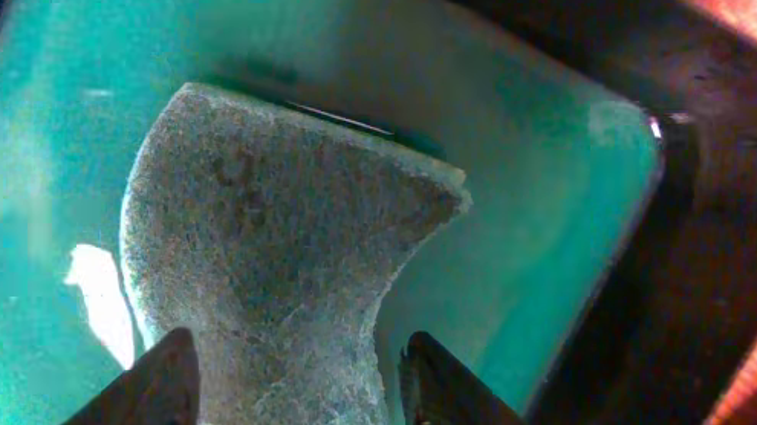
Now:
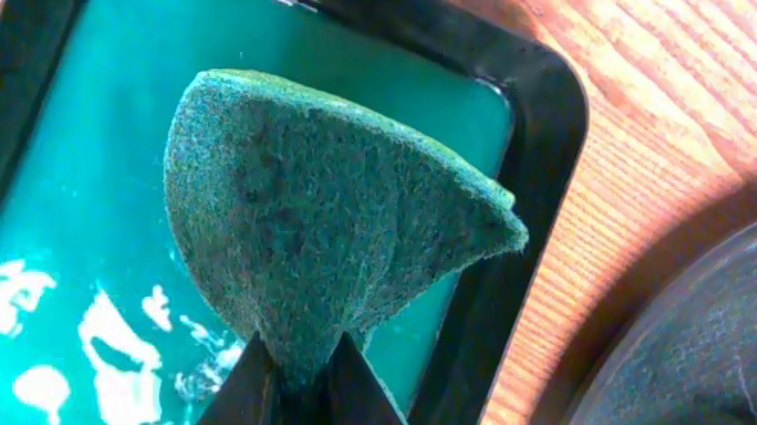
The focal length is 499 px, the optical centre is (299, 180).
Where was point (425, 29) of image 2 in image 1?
[577, 15]
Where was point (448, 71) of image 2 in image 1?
[586, 77]
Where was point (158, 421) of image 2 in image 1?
out of view
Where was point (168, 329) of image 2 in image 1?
hidden
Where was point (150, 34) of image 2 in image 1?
out of view
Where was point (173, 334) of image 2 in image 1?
hidden
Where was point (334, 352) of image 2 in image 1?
on the gripper
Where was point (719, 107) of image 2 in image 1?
out of view
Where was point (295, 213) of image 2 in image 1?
moved
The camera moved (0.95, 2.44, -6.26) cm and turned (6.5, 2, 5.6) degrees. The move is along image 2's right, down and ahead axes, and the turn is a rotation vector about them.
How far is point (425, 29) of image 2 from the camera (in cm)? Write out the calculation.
In image 1: (577, 15)
Lens distortion: small
Without the rotation = (577, 15) rotated by (-6.5, -2, -5.6) degrees = (532, 54)
Shift in x = 532 - 425 = 107 px
Pixels from centre = 532 - 299 = 233 px
Depth = (focal length * move right - pixels from centre * move ahead) / shift = (499 * 0.95 - 233 * (-6.26)) / 107 = (474.05 - (-1458.58)) / 107 = 1932.63 / 107 = 18.1 cm
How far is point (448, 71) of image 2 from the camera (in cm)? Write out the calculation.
In image 1: (586, 77)
Lens distortion: small
Without the rotation = (586, 77) rotated by (-6.5, -2, -5.6) degrees = (550, 111)
Shift in x = 550 - 448 = 102 px
Pixels from centre = 550 - 299 = 251 px
Depth = (focal length * move right - pixels from centre * move ahead) / shift = (499 * 0.95 - 251 * (-6.26)) / 102 = (474.05 - (-1571.26)) / 102 = 2045.31 / 102 = 20.1 cm
